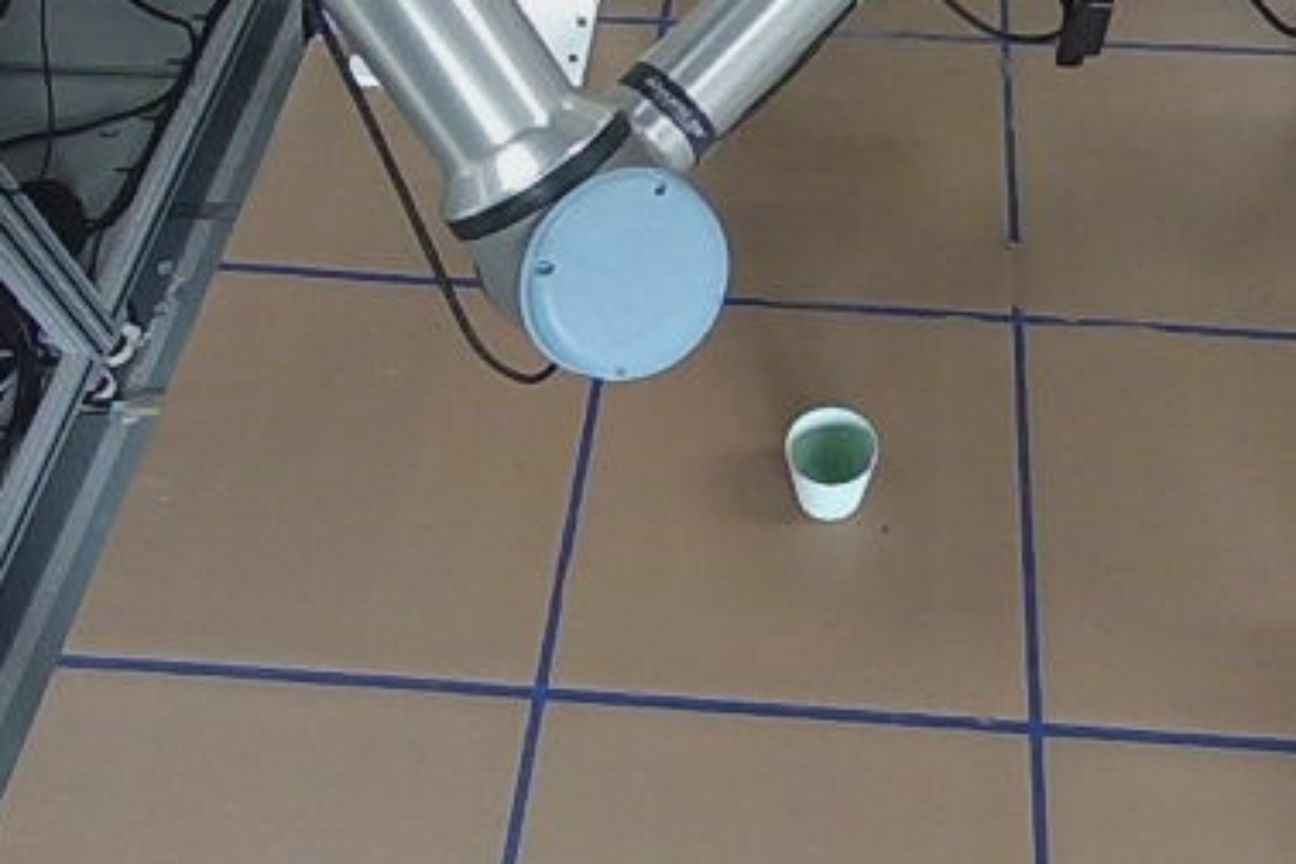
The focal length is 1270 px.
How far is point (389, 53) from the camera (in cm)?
63.6
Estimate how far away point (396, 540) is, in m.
1.101
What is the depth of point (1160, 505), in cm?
112.2
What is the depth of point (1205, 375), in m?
1.200
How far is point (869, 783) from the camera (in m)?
0.984
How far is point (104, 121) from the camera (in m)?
2.380
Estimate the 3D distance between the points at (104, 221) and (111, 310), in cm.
20.7
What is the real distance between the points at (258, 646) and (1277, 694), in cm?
83.5
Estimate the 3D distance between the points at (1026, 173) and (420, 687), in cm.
78.8
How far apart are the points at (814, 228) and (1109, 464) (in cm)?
38.2
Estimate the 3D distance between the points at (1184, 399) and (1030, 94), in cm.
40.7
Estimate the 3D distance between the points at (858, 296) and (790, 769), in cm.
46.9
